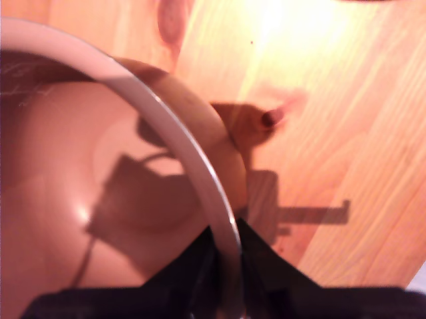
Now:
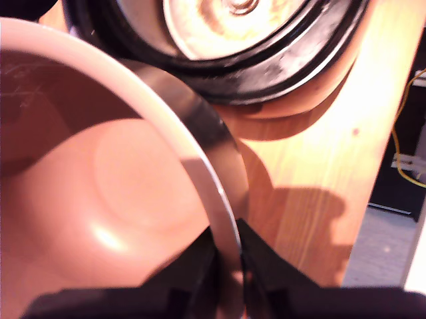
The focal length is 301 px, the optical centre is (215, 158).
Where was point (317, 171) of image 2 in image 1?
out of view
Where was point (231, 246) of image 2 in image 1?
moved
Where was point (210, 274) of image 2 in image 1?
on the gripper
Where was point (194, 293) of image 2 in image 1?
on the gripper
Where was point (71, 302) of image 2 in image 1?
on the gripper
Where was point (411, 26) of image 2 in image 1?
out of view
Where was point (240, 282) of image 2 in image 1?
moved
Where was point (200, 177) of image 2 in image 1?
moved
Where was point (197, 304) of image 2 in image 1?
on the gripper
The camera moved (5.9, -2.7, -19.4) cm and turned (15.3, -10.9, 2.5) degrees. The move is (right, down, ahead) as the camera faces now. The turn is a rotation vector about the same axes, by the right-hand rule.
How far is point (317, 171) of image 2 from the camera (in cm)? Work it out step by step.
Same point in image 1: out of view, so can't triangulate
Depth by eye ≈ 37.0 cm
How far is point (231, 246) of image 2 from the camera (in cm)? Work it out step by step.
Same point in image 1: it moved, so can't triangulate
Depth by eye ≈ 10.4 cm
